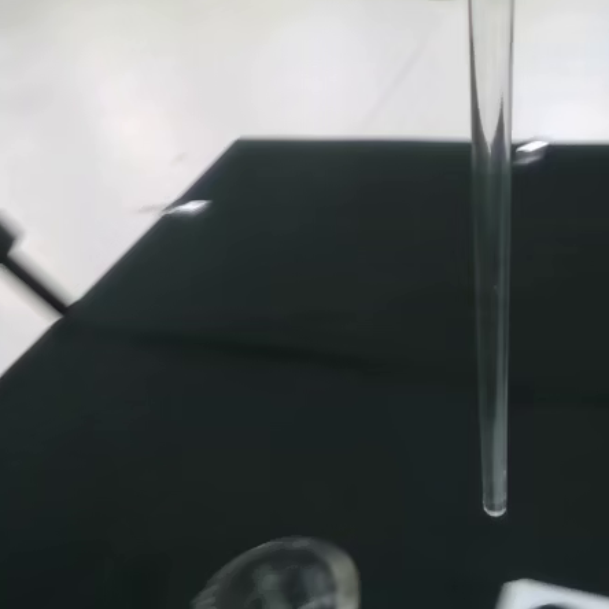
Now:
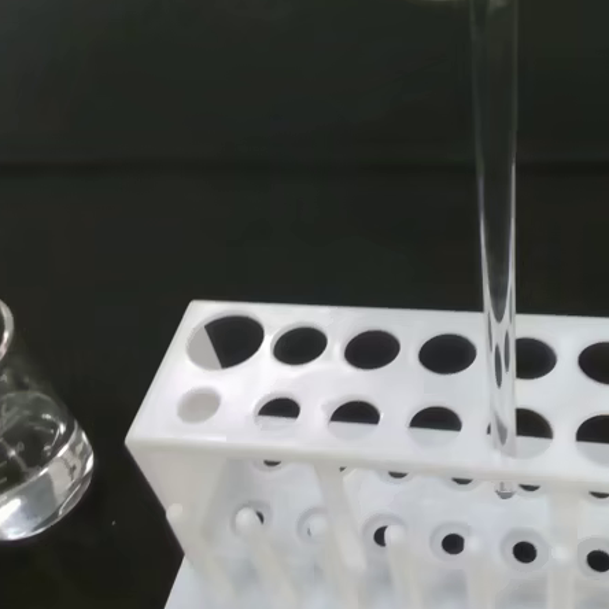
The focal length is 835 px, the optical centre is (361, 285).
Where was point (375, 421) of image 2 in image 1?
out of view
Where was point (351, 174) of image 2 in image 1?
out of view
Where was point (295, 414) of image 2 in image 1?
out of view
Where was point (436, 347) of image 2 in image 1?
out of view
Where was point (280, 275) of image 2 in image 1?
[564, 512]
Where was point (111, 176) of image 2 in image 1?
[380, 373]
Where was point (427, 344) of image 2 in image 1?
out of view
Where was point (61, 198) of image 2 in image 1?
[333, 391]
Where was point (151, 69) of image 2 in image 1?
[406, 259]
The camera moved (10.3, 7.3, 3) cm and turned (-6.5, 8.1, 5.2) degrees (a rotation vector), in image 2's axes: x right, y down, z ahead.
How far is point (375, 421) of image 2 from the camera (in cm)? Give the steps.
Same point in image 1: out of view, so can't triangulate
Depth by eye: about 29.8 cm
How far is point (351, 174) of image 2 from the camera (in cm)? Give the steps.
Same point in image 1: out of view, so can't triangulate
Depth by eye: about 54.2 cm
